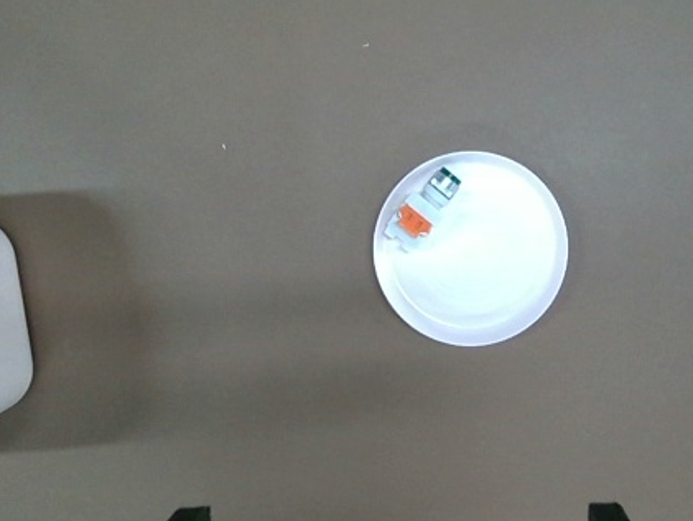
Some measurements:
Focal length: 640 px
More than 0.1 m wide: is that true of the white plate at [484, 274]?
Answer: yep
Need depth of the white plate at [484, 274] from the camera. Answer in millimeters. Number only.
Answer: 621
